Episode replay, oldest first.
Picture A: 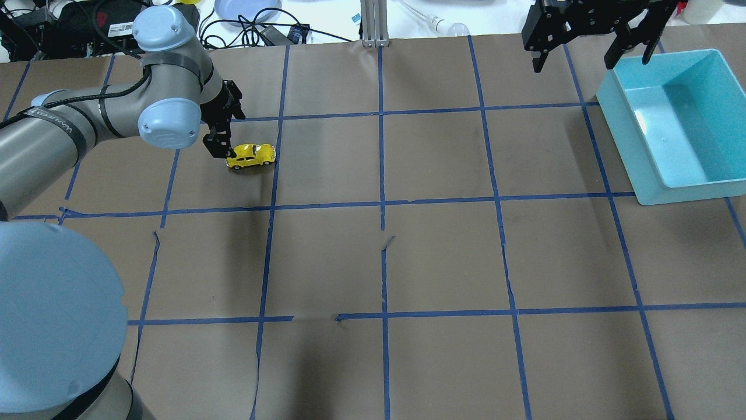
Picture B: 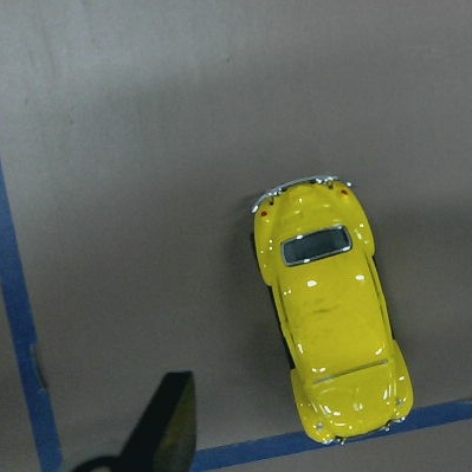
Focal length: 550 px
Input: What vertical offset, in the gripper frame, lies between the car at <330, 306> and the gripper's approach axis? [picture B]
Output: Around 1.0 cm up, I think.
